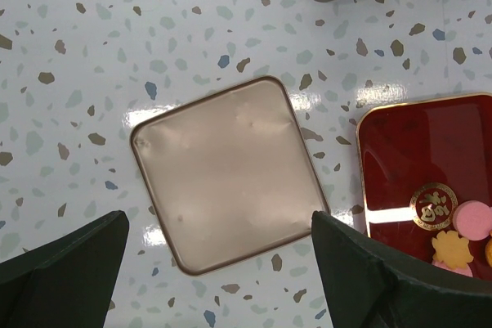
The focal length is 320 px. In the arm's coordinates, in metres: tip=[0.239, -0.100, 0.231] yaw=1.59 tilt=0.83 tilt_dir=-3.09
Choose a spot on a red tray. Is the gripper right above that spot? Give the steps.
Red tray: pixel (423, 149)
Where the gripper would land: (232, 183)
Error right in the picture ≈ 0.218 m
Error up in the picture ≈ 0.041 m
Picture right, in the arm's axes = (cos(yaw), sin(yaw)) = (cos(1.59), sin(1.59)) = (-0.019, 1.000)
Picture up, in the arm's axes = (-sin(yaw), cos(yaw)) = (-1.000, -0.019)
Move = error right * picture right + error up * picture up = 0.218 * (-0.019, 1.000) + 0.041 * (-1.000, -0.019) = (-0.045, 0.217) m
Target = tip + move = (0.239, -0.100) + (-0.045, 0.217) = (0.194, 0.117) m
Length of the move = sqrt((-0.045)^2 + 0.217^2) = 0.222 m
Lined up (within 0.02 m)? 0.222 >= 0.02, so no
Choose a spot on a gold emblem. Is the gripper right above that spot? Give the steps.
Gold emblem: pixel (435, 202)
Where the gripper would land: (232, 183)
Error right in the picture ≈ 0.232 m
Error up in the picture ≈ -0.019 m
Picture right, in the arm's axes = (cos(yaw), sin(yaw)) = (cos(1.59), sin(1.59)) = (-0.019, 1.000)
Picture up, in the arm's axes = (-sin(yaw), cos(yaw)) = (-1.000, -0.019)
Move = error right * picture right + error up * picture up = 0.232 * (-0.019, 1.000) + (-0.019) * (-1.000, -0.019) = (0.015, 0.232) m
Target = tip + move = (0.239, -0.100) + (0.015, 0.232) = (0.254, 0.132) m
Length of the move = sqrt(0.015^2 + 0.232^2) = 0.232 m
Lined up (within 0.02 m)? 0.232 >= 0.02, so no
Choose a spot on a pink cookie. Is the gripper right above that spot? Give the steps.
Pink cookie: pixel (472, 215)
Where the gripper would land: (232, 183)
Error right in the picture ≈ 0.270 m
Error up in the picture ≈ -0.033 m
Picture right, in the arm's axes = (cos(yaw), sin(yaw)) = (cos(1.59), sin(1.59)) = (-0.019, 1.000)
Picture up, in the arm's axes = (-sin(yaw), cos(yaw)) = (-1.000, -0.019)
Move = error right * picture right + error up * picture up = 0.270 * (-0.019, 1.000) + (-0.033) * (-1.000, -0.019) = (0.028, 0.271) m
Target = tip + move = (0.239, -0.100) + (0.028, 0.271) = (0.267, 0.171) m
Length of the move = sqrt(0.028^2 + 0.271^2) = 0.272 m
Lined up (within 0.02 m)? 0.272 >= 0.02, so no
